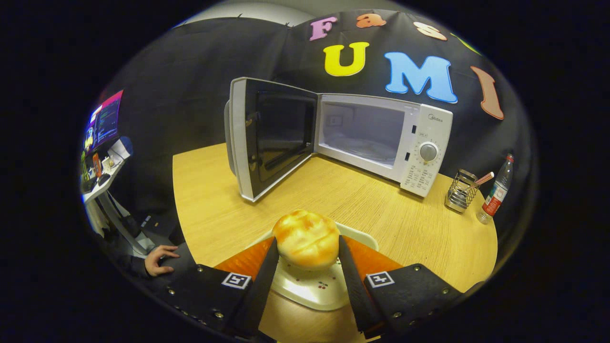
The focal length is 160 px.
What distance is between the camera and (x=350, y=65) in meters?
0.595

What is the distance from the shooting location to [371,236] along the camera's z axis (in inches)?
8.65

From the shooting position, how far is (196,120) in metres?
0.697

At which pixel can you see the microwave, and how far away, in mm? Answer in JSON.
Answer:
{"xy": [376, 138], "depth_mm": 387}

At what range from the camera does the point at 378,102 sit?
0.301m

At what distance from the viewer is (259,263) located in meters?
0.090

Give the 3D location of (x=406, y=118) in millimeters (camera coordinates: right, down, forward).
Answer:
(224, -156, 283)

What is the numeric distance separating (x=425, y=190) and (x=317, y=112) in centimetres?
38.4

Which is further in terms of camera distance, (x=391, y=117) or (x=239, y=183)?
(x=391, y=117)

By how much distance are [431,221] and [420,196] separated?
0.113 meters

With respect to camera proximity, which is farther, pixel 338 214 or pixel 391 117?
pixel 391 117

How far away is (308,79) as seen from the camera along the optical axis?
80.8 centimetres

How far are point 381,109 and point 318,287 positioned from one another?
432 millimetres

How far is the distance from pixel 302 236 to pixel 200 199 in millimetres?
253

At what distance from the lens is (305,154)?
44.8cm

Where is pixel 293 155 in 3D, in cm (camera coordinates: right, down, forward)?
(-3.8, -6.3, 37.2)

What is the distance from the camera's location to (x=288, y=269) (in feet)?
0.513

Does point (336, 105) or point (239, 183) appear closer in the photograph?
point (239, 183)
